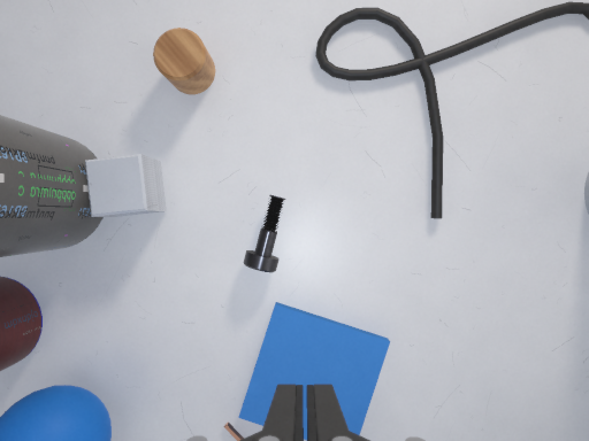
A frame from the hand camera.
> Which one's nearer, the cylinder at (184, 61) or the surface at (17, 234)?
surface at (17, 234)
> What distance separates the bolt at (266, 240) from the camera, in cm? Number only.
20.6
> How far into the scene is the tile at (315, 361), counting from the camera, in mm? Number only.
214
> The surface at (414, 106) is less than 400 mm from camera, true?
yep
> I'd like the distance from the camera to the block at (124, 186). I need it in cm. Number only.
19.2
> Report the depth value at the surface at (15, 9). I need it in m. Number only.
0.221
